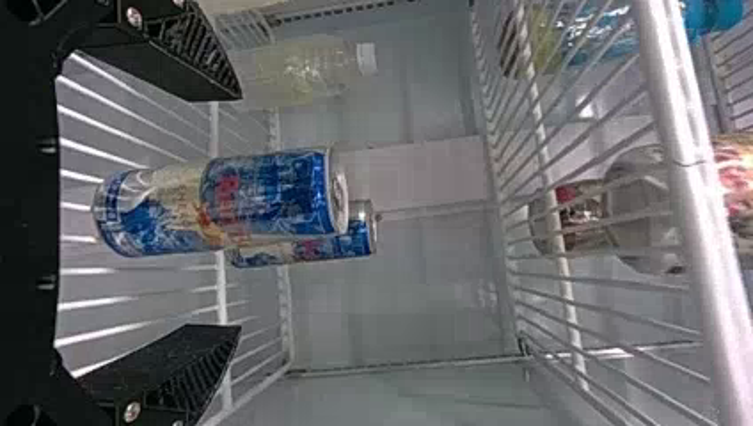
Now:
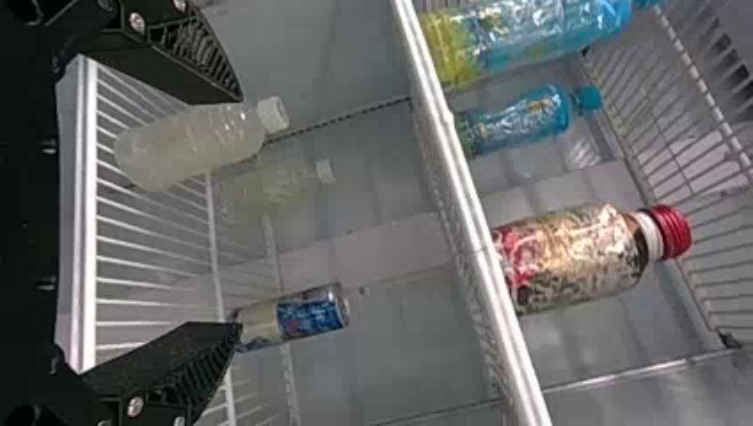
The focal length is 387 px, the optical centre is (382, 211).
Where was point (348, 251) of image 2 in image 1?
[370, 168]
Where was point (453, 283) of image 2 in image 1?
[487, 222]
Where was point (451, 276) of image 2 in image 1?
[486, 214]
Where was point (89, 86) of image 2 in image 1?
out of view
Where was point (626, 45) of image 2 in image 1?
out of view
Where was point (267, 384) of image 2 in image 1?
[259, 306]
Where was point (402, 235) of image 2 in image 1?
[436, 158]
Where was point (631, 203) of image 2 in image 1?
hidden
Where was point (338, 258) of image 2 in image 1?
[356, 175]
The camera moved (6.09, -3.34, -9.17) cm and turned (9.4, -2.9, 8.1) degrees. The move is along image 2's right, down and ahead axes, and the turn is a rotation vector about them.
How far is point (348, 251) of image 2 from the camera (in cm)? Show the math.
Match in image 1: (370, 168)
Lens distortion: small
With the camera's turn undone = (370, 168) rotated by (-9.4, 2.9, -8.1) degrees = (388, 232)
Disparity in x = 388 - 348 = 40 px
Pixels from centre = 388 - 382 = 6 px
Depth = (focal length × move right - pixels from centre × move ahead) / disparity = (387 × 6.09 - 6 × (-9.17)) / 40 = (2356.83 - (-55.02)) / 40 = 2411.85 / 40 = 60.3 cm
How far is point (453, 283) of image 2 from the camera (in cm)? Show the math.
Match in image 1: (487, 222)
Lens distortion: small
With the camera's turn undone = (487, 222) rotated by (-9.4, 2.9, -8.1) degrees = (515, 270)
Disparity in x = 515 - 453 = 62 px
Pixels from centre = 515 - 382 = 133 px
Depth = (focal length × move right - pixels from centre × move ahead) / disparity = (387 × 6.09 - 133 × (-9.17)) / 62 = (2356.83 - (-1219.61)) / 62 = 3576.44 / 62 = 57.7 cm
